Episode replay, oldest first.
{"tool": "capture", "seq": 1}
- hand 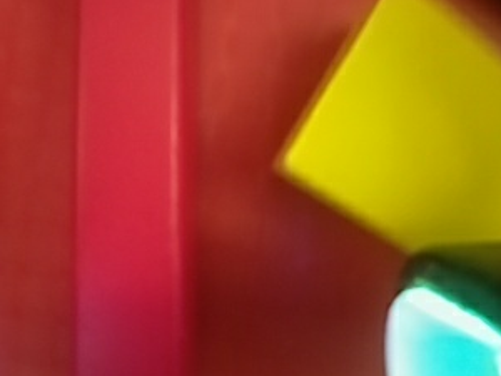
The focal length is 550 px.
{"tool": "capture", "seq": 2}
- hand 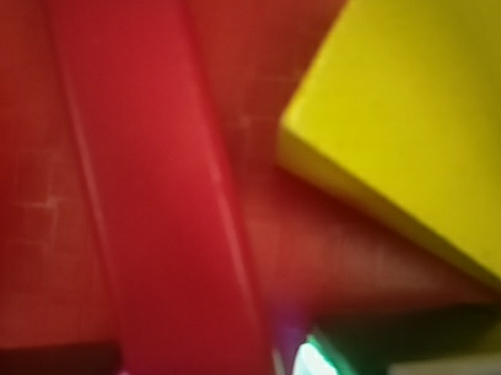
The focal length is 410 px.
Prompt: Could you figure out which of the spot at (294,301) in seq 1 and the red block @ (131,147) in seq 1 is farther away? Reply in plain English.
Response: It would be the spot at (294,301) in seq 1.

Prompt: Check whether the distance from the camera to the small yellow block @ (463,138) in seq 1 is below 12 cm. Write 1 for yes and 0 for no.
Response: 1

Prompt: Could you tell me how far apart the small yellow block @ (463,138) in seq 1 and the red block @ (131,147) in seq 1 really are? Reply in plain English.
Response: I'd say 4.8 cm.

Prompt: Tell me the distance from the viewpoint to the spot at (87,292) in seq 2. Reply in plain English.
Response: The camera is 6.6 cm from the spot at (87,292) in seq 2.

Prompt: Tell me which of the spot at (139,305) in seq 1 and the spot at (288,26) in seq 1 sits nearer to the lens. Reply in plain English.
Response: The spot at (139,305) in seq 1 is closer to the camera.

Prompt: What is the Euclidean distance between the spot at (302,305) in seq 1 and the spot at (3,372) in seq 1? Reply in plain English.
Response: Estimated: 5.6 cm.

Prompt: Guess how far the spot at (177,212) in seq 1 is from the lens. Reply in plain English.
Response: About 7.4 cm from the camera.

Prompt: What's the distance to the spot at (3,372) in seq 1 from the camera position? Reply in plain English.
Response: Maybe 9.9 cm.

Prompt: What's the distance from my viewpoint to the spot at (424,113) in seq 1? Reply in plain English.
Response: The depth is 8.1 cm.

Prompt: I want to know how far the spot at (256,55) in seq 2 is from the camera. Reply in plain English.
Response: 7.0 cm, roughly.

